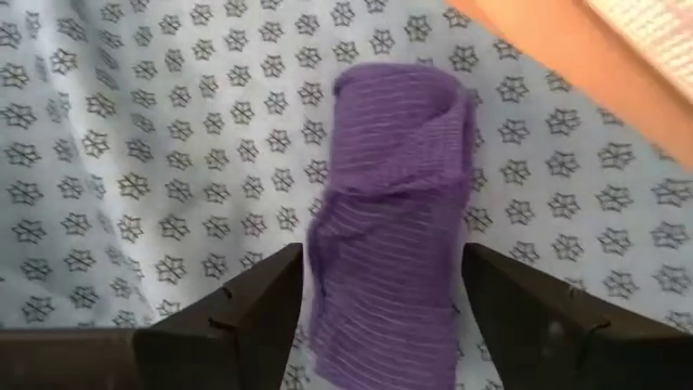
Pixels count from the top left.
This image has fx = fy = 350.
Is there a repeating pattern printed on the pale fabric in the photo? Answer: Yes, a repeating pattern
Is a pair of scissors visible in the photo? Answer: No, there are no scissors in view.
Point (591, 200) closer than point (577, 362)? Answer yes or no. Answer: No.
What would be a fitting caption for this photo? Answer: A folded purple cloth item lies on pale patterned fabric between two dark gripper fingers.
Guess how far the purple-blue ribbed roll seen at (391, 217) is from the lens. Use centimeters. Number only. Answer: 10.8
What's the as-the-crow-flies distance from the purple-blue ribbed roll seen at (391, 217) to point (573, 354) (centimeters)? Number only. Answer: 5.8
